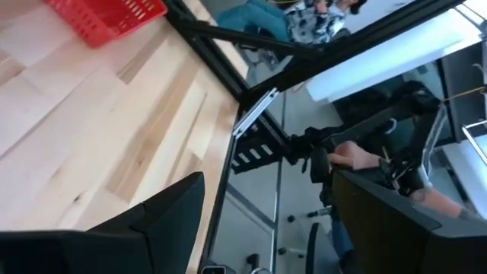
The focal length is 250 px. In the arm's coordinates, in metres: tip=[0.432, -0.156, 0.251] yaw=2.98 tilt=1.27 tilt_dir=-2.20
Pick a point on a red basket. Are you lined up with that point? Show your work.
Red basket: pixel (125, 15)
Spot straight below the gripper: (29, 258)
Offset right in the picture ~ -0.044 m (measured parallel to the ground, though from here the point appears right of the landing spot)
Offset up in the picture ~ 0.361 m
Picture right, in the arm's axes = (cos(yaw), sin(yaw)) = (cos(2.98), sin(2.98)) = (-0.987, 0.161)
Picture up, in the arm's axes = (-sin(yaw), cos(yaw)) = (-0.161, -0.987)
Move = offset right * picture right + offset up * picture up = -0.044 * (-0.987, 0.161) + 0.361 * (-0.161, -0.987) = (-0.015, -0.363) m
Goal = tip + move = (0.432, -0.156) + (-0.015, -0.363) = (0.417, -0.519) m
Length of the move = sqrt((-0.015)**2 + (-0.363)**2) = 0.363 m
Lined up (within 0.02 m)? 0.363 >= 0.02, so no
